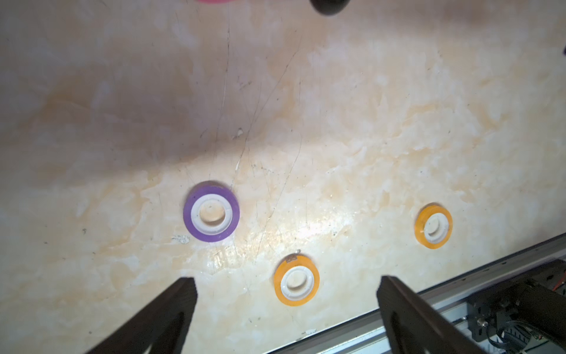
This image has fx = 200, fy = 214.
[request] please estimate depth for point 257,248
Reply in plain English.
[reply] From the lens, point 257,248 is about 8.5 inches away.
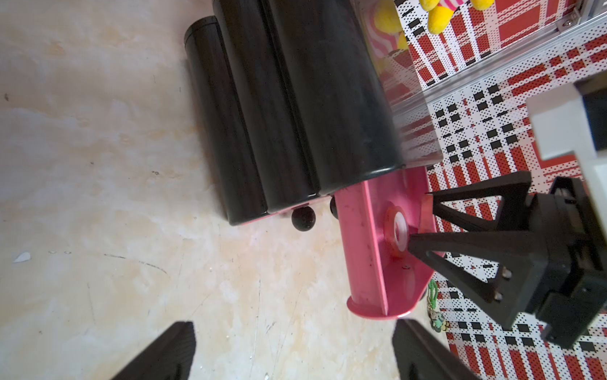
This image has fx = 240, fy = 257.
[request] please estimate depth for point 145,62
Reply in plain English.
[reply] From the lens, point 145,62 is about 9.3 inches away.
